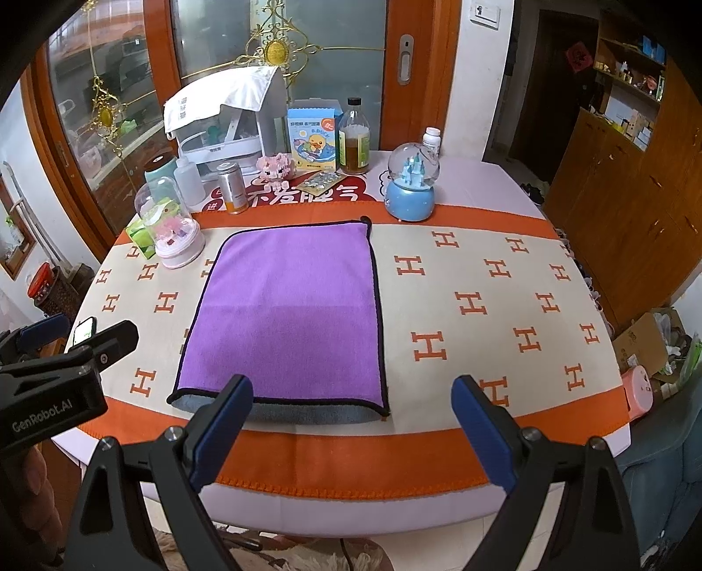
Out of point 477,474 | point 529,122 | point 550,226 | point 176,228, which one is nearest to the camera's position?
point 477,474

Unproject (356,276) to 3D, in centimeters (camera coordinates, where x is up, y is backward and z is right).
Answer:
(4.0, -42.6, 0.6)

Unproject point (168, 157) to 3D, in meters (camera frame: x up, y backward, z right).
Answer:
(0.374, -0.497, -0.475)

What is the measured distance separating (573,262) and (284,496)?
72.5 centimetres

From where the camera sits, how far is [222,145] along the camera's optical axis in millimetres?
539

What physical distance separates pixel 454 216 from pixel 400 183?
15.2 cm

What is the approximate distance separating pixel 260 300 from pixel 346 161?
16.36 inches

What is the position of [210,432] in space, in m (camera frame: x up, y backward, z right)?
(-0.045, -0.075, -0.049)

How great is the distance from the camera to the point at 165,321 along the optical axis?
1.239 feet

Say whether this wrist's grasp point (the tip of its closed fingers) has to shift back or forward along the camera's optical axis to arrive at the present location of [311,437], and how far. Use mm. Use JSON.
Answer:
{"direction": "forward", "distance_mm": 162}

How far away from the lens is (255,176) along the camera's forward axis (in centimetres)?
63.6

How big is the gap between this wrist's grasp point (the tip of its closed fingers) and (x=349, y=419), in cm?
20.3

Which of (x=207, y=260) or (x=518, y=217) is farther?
(x=518, y=217)

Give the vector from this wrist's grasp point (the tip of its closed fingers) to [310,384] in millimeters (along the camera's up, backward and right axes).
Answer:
(-68, -199, -54)

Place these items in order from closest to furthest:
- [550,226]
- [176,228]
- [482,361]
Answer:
[482,361], [176,228], [550,226]

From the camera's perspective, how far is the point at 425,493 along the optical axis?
0.818 ft

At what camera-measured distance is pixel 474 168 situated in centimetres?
69.2

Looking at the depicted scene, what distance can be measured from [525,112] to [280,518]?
376.8cm

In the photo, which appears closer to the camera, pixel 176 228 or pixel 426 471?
pixel 426 471

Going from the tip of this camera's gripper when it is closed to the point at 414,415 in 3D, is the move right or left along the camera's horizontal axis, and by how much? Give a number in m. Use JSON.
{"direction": "right", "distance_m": 0.076}

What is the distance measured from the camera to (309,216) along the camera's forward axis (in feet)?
1.722

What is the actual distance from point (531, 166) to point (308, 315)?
10.898 feet

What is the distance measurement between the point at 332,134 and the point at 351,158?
0.078m

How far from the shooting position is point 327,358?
349mm

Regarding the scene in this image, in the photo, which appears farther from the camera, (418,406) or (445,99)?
(445,99)

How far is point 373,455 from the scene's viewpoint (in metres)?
0.280

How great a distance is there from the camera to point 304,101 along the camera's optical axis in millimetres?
504
